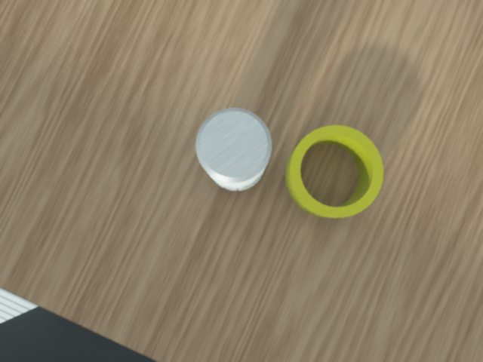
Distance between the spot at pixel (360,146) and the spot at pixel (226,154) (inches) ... 6.4 inches
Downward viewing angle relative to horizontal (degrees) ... 85 deg
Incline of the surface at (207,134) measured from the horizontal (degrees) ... 0 deg
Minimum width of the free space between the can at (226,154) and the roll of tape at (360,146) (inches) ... 1.0 inches
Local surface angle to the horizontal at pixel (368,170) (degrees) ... 90 deg
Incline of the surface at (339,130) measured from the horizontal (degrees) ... 0 deg
